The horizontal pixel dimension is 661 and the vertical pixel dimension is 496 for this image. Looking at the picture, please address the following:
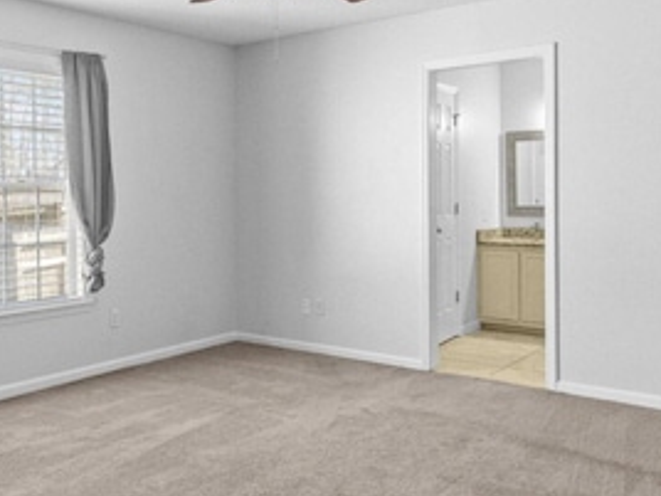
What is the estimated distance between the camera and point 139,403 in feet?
14.7

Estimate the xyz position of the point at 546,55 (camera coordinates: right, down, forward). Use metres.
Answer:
(1.34, -1.22, 4.82)

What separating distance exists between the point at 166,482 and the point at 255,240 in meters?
3.14

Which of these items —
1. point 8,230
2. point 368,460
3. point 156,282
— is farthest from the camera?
point 156,282

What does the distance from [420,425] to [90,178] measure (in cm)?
267

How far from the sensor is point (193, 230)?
5909 mm

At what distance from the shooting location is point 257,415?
169 inches

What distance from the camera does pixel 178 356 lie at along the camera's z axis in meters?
5.75

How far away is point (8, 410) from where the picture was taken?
431 cm

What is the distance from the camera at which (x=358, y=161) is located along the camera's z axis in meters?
5.68

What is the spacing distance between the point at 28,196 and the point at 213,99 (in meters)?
1.86

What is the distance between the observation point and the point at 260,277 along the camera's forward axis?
6.25 m

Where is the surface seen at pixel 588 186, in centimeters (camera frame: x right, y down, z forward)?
(155, -39, 475)

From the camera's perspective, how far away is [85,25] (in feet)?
16.3

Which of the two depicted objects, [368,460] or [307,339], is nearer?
[368,460]

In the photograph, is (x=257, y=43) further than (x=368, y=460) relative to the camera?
Yes

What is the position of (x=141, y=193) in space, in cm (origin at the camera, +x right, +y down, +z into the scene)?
(-141, -41, 545)

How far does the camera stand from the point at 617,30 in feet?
15.0

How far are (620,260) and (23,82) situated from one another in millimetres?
3868

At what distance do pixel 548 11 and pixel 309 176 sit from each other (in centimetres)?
211

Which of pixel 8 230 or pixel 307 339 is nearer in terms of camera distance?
pixel 8 230

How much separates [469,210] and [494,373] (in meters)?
2.01

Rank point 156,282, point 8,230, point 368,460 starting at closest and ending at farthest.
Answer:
point 368,460 → point 8,230 → point 156,282
